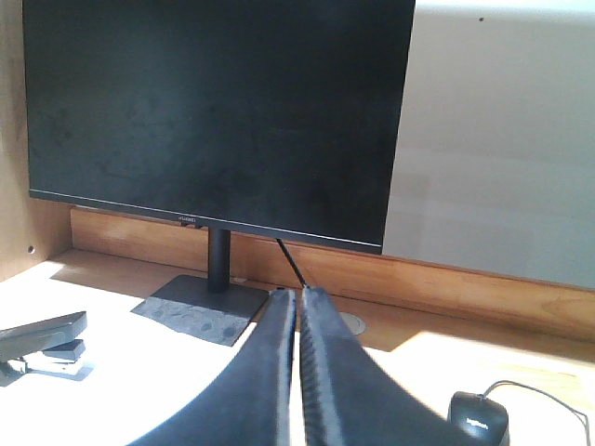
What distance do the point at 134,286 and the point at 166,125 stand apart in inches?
11.96

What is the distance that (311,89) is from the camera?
55.6 centimetres

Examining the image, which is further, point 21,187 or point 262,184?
point 21,187

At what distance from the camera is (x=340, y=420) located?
6.3cm

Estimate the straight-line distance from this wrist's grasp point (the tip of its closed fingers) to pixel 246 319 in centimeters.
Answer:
58.7

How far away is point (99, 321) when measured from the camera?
0.654 metres

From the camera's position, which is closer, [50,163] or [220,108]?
[220,108]

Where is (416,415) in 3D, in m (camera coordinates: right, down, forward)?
(0.017, 0.029, 0.065)

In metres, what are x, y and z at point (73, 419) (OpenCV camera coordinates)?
(-0.232, 0.215, 0.474)

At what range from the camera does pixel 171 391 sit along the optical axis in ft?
1.726

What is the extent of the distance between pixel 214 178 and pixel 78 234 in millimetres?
434

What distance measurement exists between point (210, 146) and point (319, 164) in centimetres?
14.9

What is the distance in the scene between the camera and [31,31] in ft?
2.085

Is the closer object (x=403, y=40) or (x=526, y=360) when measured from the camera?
(x=403, y=40)

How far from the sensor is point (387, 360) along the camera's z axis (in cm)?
62.7

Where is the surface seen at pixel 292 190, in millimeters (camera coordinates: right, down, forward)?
(-9, -25, 591)

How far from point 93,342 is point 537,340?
0.641m

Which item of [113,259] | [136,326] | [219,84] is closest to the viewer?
[219,84]

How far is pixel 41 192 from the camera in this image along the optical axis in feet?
2.258

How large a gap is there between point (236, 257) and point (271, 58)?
38.5 cm

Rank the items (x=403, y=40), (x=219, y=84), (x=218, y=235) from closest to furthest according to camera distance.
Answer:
(x=403, y=40), (x=219, y=84), (x=218, y=235)

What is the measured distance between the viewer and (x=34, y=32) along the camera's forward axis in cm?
63.4

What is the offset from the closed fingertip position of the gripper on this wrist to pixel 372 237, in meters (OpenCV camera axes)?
(0.092, 0.004, 0.454)

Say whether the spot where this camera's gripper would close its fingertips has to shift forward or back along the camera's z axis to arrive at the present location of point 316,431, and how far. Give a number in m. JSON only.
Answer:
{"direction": "back", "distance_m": 0.049}

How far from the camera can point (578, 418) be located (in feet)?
1.788

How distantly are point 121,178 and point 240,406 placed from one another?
0.637m

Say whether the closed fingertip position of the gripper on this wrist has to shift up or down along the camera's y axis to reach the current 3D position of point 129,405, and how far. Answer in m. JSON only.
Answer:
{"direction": "down", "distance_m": 0.182}
